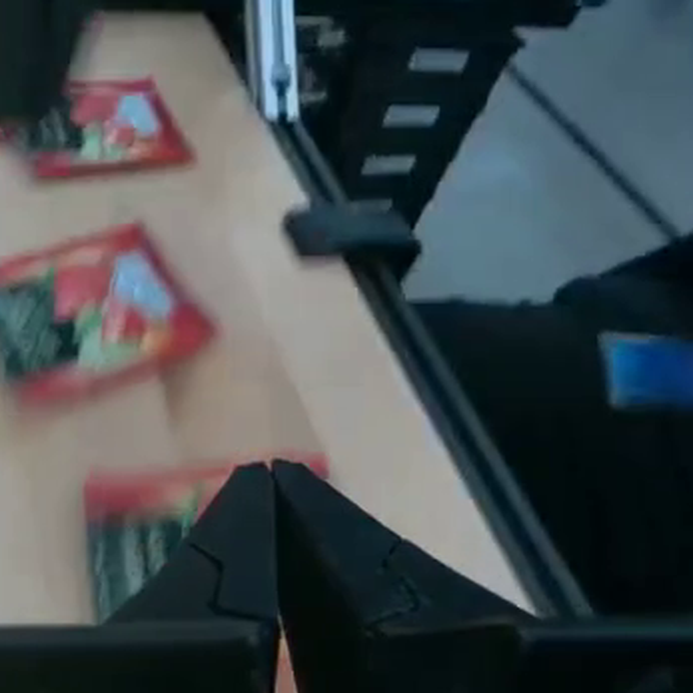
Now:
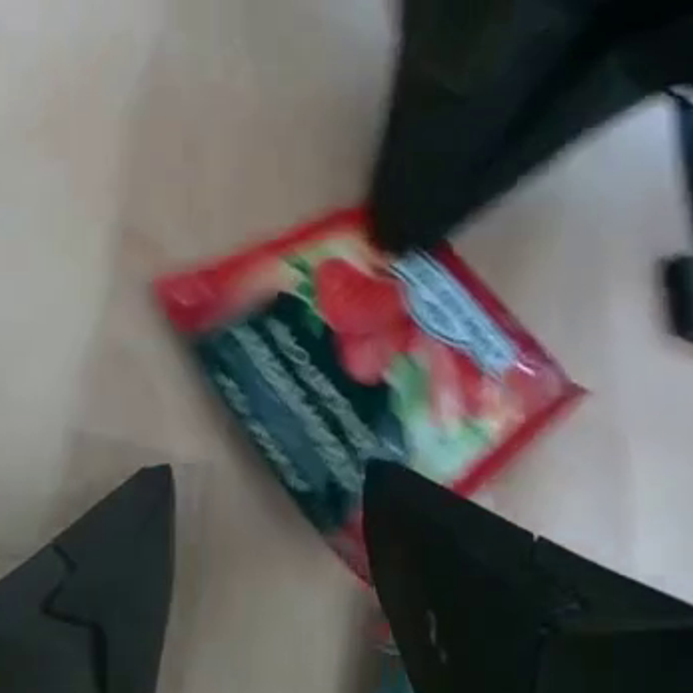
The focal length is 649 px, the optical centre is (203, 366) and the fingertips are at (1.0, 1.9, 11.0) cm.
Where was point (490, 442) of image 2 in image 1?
[146, 353]
